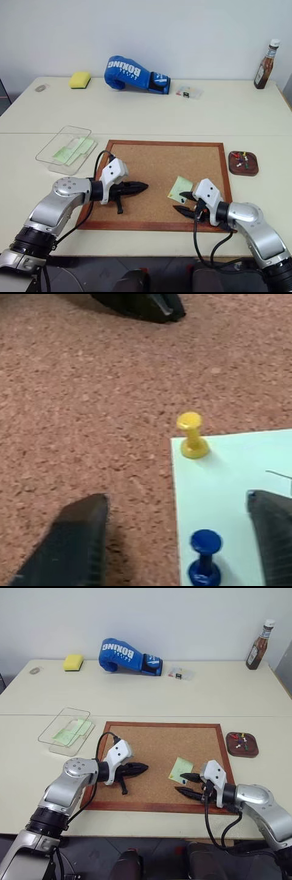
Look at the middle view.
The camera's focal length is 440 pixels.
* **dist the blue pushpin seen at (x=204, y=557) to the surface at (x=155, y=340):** 96 mm
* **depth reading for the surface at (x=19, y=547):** 105 mm
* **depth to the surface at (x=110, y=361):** 157 mm
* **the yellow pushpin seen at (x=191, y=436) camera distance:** 118 mm
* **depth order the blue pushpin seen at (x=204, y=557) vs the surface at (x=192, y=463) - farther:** the surface at (x=192, y=463)
